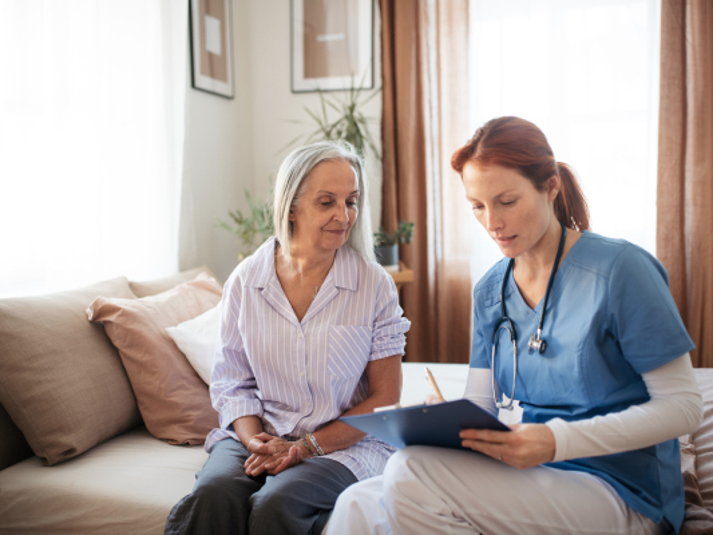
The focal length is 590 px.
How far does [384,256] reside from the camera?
299 cm

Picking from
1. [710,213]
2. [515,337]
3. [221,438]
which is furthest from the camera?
[710,213]

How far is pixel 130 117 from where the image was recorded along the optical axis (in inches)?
90.4

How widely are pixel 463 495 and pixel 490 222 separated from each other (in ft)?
1.65

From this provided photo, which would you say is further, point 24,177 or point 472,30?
point 472,30

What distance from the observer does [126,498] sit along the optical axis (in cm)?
137

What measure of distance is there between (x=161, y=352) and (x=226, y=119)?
182 centimetres

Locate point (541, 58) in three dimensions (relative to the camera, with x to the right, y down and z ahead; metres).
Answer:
(0.95, -1.08, 3.08)

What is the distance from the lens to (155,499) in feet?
4.44

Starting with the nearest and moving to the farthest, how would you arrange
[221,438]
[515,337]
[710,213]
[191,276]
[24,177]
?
[515,337] < [221,438] < [24,177] < [191,276] < [710,213]

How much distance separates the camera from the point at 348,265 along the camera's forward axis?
1557 mm

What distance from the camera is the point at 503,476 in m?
1.02

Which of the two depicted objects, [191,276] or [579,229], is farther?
[191,276]

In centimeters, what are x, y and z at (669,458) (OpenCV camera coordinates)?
(56, 34, 106)

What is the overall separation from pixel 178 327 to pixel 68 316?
0.31m

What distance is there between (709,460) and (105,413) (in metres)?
1.54

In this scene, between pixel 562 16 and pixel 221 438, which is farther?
pixel 562 16

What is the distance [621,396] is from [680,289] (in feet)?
7.29

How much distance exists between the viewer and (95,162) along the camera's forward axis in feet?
6.89

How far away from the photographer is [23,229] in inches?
70.9

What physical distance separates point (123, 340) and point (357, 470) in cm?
81

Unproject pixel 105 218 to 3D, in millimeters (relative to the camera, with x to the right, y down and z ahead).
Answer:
(-927, -180, 2152)

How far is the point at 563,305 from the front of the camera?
1144mm
